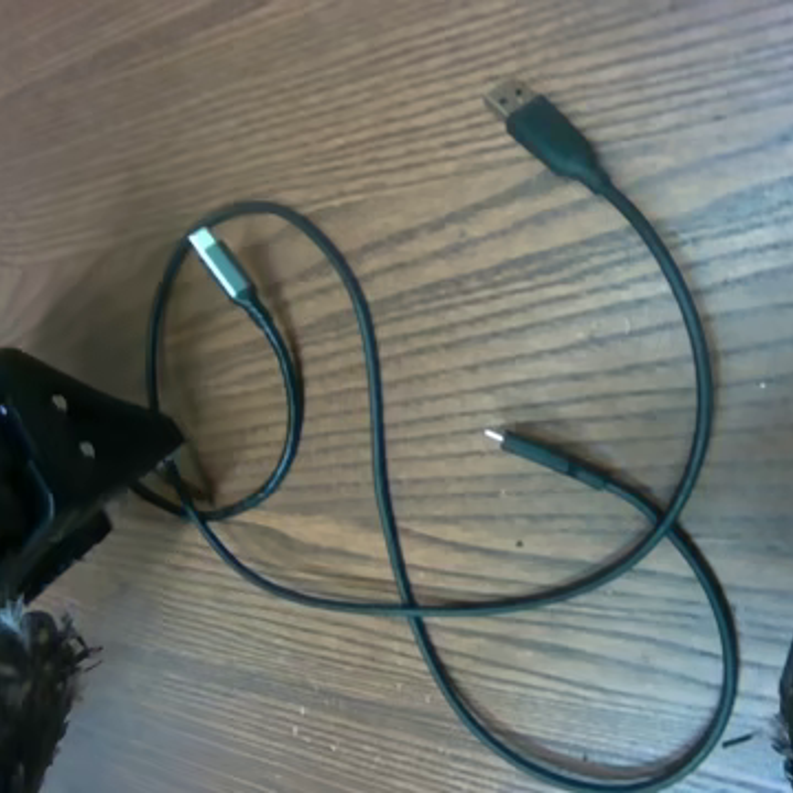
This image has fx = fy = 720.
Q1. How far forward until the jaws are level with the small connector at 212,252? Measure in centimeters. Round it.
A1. 22 centimeters

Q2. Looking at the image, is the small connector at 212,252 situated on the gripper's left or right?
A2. left

